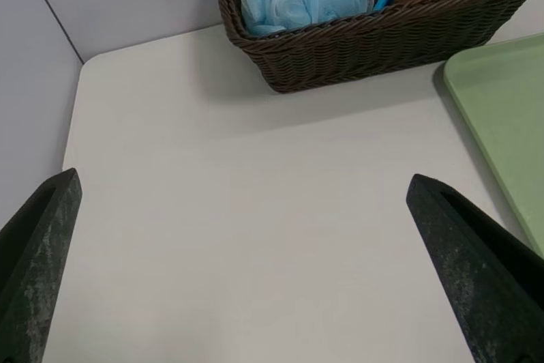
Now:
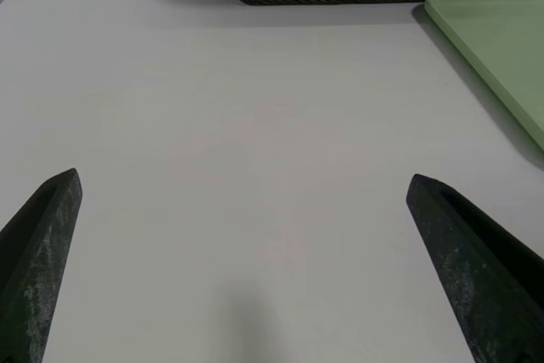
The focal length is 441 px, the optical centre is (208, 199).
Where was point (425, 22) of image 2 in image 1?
[443, 91]
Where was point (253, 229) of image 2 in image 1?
out of view
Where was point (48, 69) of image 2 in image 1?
[130, 207]
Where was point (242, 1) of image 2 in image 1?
[275, 90]
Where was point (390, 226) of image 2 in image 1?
[414, 356]
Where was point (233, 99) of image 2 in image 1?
[282, 227]
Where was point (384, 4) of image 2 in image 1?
[406, 71]
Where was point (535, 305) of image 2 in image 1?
on the gripper
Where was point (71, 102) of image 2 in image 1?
[157, 246]
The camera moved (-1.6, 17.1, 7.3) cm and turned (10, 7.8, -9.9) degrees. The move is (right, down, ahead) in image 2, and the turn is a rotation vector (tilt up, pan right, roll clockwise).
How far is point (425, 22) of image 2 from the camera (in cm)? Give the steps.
Same point in image 1: (443, 91)
Lens distortion: small
Without the rotation = (443, 91) rotated by (-10, -7.8, 9.9) degrees = (375, 207)
Parallax in y = 207 - 22 = 185 px
Pixels from centre = 207 - 199 = 8 px
Depth = (focal length * move down - pixels from centre * move ahead) / parallax = (441 * 17.1 - 8 * 7.3) / 185 = (7541.1 - 58.4) / 185 = 7482.7 / 185 = 40.4 cm
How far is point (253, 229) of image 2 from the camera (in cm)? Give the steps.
Same point in image 1: out of view, so can't triangulate
Estimated depth ≈ 22.9 cm
